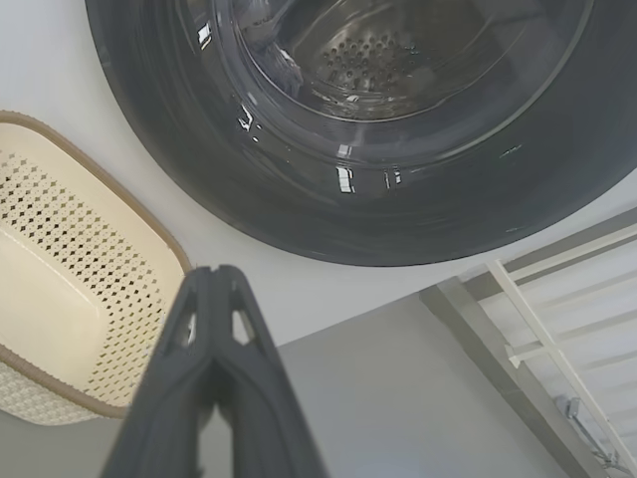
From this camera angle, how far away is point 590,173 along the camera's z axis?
41.6 centimetres

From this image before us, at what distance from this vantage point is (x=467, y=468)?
126.1cm

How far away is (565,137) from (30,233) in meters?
0.52

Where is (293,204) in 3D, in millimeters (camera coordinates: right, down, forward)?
(-24, -31, 454)

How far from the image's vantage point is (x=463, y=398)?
1.45m

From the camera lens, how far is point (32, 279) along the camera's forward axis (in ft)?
1.61

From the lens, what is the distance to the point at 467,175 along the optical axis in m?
0.44

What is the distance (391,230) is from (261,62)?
0.19m

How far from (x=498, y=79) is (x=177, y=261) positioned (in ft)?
1.14

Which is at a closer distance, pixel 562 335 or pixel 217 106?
pixel 217 106

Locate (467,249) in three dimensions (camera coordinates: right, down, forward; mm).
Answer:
(129, 8, 464)

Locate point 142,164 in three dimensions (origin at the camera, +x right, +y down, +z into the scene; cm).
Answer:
(-17.4, -7.3, 46.4)

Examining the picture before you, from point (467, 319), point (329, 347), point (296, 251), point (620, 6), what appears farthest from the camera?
point (467, 319)

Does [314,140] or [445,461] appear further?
[445,461]

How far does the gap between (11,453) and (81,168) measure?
0.27 meters

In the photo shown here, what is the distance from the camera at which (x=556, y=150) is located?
1.369ft

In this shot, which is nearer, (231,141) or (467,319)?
(231,141)

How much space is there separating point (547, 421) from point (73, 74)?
189.2 centimetres

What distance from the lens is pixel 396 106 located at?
43.4 centimetres

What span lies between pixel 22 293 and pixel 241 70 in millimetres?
328

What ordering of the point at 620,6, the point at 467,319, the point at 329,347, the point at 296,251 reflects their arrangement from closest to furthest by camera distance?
the point at 620,6
the point at 296,251
the point at 329,347
the point at 467,319

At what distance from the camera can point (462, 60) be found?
0.41 metres

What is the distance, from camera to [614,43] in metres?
0.37
